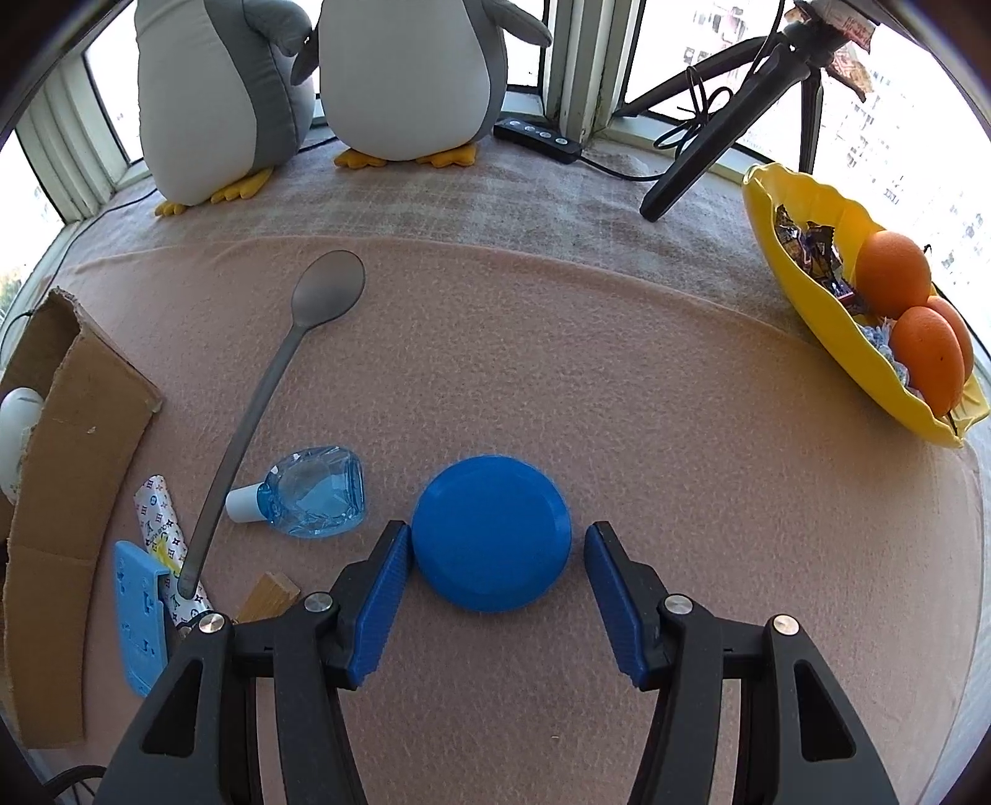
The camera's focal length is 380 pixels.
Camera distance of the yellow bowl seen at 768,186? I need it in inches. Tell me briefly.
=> The camera is separated from the yellow bowl seen at 768,186 by 6.3 in.
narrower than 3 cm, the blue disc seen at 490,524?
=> nope
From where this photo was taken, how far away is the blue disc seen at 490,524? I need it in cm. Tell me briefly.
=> The blue disc seen at 490,524 sits 11.0 cm from the camera.
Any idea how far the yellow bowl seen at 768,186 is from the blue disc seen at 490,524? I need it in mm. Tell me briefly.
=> Straight-line distance, the yellow bowl seen at 768,186 to the blue disc seen at 490,524: 260 mm.
